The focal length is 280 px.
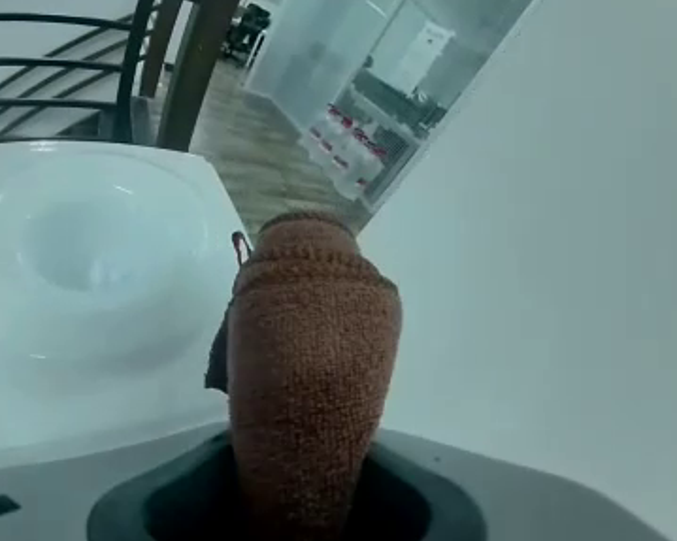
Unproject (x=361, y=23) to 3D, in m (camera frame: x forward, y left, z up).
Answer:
(2.619, -0.353, 2.686)

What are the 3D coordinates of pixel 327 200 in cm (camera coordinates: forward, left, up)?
(237.3, 8.6, 58.6)

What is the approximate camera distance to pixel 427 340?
0.987 ft

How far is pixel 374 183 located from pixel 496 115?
2.559 meters

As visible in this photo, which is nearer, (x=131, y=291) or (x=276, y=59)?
(x=131, y=291)

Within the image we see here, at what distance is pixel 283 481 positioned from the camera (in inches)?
2.58

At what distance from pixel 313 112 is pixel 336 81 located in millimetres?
439

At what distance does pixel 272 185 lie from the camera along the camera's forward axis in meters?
2.045

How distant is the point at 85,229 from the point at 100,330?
0.074 meters

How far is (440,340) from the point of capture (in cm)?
29.1

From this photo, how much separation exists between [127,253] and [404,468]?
7.04 inches

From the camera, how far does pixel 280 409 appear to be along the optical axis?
6.9 cm

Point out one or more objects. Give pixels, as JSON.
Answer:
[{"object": "brown cloth", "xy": [308, 345]}]

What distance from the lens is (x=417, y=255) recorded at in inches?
12.06

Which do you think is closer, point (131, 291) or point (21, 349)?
point (21, 349)

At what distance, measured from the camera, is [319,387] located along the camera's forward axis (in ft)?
0.234

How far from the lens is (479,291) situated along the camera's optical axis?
264mm

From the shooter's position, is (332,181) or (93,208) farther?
(332,181)
